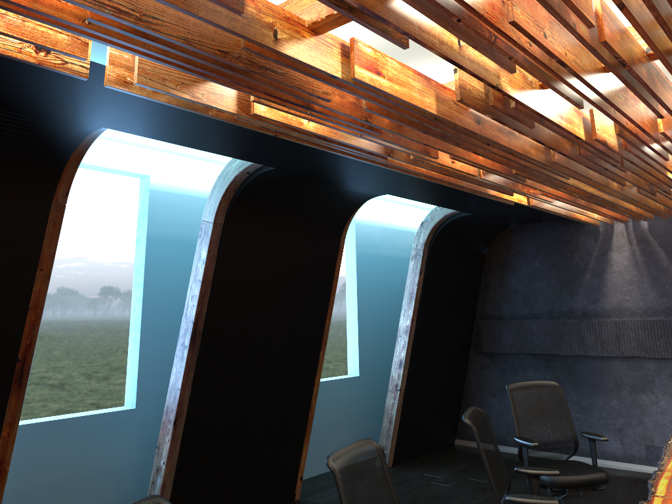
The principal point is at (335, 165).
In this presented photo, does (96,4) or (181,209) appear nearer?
(96,4)

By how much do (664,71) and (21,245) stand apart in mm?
4701

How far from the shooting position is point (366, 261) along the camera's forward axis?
328 inches

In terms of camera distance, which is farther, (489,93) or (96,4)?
(489,93)

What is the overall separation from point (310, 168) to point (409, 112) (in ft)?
5.59

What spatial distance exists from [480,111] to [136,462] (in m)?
4.55

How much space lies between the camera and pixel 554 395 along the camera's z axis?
5.32m

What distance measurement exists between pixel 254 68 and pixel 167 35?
441 millimetres

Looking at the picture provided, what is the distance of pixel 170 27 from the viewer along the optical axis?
7.31 ft

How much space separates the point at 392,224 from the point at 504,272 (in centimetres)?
180

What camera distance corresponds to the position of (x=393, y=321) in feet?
28.1

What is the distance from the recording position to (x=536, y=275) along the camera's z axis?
8.01 m

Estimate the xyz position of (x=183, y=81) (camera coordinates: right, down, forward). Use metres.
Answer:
(-0.75, -0.41, 2.83)

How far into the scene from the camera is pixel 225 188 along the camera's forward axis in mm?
4926

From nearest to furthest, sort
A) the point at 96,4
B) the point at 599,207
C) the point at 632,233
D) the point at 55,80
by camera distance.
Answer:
the point at 96,4 < the point at 55,80 < the point at 599,207 < the point at 632,233

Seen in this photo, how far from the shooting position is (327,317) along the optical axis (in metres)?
6.13

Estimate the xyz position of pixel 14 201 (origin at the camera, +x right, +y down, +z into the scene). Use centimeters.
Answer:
(-210, 24, 376)

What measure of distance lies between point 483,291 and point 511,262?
24.0 inches

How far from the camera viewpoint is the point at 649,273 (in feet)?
23.3

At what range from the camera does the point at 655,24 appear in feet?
7.92

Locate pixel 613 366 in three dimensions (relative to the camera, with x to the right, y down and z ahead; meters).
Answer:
(3.46, 2.50, 7.18)

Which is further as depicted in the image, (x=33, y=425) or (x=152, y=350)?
(x=152, y=350)

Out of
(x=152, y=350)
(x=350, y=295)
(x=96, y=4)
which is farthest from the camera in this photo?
(x=350, y=295)
